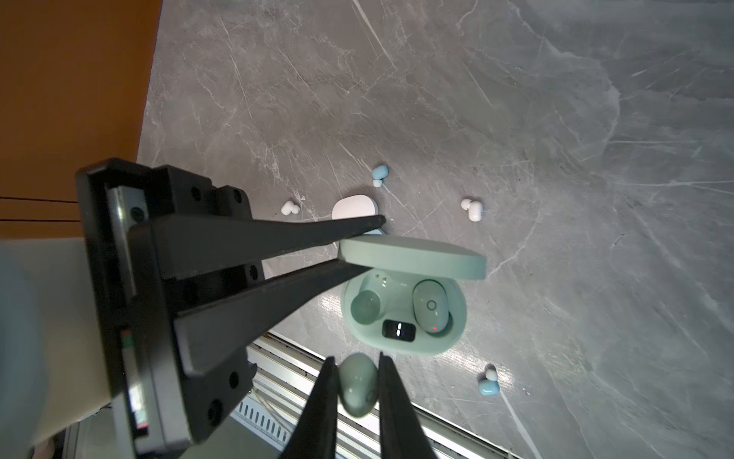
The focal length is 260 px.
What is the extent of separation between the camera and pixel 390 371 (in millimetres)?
84

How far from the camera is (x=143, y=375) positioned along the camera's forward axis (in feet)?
0.27

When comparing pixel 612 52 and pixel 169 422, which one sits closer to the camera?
pixel 169 422

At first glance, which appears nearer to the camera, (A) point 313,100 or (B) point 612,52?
(B) point 612,52

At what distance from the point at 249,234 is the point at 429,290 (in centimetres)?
7.7

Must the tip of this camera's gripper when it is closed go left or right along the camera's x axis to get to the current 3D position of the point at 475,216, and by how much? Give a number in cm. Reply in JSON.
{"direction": "right", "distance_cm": 13.0}

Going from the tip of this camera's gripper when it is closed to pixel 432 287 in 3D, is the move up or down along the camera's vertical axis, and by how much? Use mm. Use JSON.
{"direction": "up", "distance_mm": 25}

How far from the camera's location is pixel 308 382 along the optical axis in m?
0.38

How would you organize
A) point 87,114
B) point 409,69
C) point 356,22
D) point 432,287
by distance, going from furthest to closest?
point 87,114, point 356,22, point 409,69, point 432,287

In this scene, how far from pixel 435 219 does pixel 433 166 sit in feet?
0.20

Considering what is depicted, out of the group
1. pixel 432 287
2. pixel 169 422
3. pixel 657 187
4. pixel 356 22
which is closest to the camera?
pixel 169 422

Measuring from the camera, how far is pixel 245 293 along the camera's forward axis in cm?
8.8

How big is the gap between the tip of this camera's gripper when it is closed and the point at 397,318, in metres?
0.03

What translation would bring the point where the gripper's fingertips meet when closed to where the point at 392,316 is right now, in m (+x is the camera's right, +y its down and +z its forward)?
(0.015, -0.010, 0.025)

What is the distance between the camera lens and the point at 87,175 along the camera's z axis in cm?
8.9

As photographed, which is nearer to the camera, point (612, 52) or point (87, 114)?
point (612, 52)

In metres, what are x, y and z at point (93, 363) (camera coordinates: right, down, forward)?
(-0.084, 0.041, 0.081)

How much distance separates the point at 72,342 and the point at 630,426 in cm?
42.0

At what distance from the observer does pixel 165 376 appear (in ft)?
0.27

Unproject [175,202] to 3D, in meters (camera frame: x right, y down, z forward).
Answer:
(-0.077, -0.009, 0.107)

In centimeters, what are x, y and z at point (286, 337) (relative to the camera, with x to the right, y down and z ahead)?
(-10.9, 16.0, 38.9)

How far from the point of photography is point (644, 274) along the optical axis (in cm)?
24.8

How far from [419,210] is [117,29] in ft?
2.11

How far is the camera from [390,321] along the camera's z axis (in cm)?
12.1

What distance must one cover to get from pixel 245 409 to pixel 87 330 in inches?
16.60

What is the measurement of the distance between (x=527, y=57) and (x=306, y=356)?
17.74 inches

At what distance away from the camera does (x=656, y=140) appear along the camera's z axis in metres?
0.25
